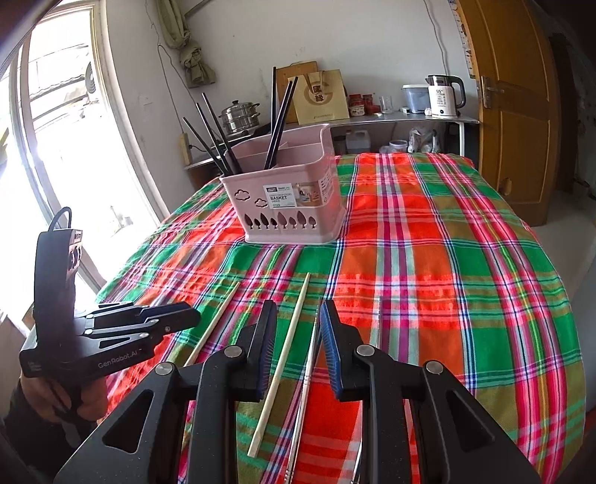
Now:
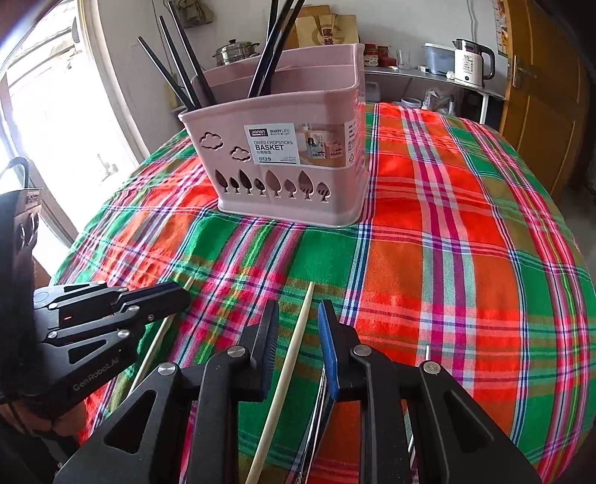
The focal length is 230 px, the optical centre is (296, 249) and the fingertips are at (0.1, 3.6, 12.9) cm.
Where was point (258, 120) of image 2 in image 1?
[271, 182]
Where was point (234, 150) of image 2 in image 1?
[257, 200]
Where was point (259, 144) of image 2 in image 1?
[272, 196]
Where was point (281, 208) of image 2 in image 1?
[288, 236]
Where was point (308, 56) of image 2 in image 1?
[297, 134]
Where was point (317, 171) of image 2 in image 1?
[307, 209]
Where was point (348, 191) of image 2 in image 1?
[327, 220]
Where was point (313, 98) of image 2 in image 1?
[299, 168]
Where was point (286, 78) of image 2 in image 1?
[284, 154]
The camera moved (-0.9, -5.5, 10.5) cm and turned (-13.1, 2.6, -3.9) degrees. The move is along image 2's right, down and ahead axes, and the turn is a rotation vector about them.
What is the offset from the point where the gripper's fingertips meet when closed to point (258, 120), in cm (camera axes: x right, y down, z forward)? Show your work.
Match in image 1: (271, 182)
Lens distortion: too large to triangulate
Estimated depth ~ 13.6 cm
Right of the camera ~ -2.6 cm
Down from the camera ~ -8.7 cm
From the fingertips = (right, down, depth) - fingertips = (-2.6, -8.7, 13.6) - (0.1, 3.6, 12.9) = (-2.7, -12.3, 0.7) cm
If I closed now, would that point be between the fingertips? no
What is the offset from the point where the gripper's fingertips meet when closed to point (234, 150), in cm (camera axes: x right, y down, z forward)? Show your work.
Match in image 1: (257, 200)
Lens distortion: too large to triangulate
Estimated depth ~ 16.6 cm
Right of the camera ~ -4.9 cm
Down from the camera ~ -7.9 cm
From the fingertips = (right, down, depth) - fingertips = (-4.9, -7.9, 16.6) - (0.1, 3.6, 12.9) = (-5.0, -11.5, 3.7) cm
If I closed now, would that point be between the fingertips? no
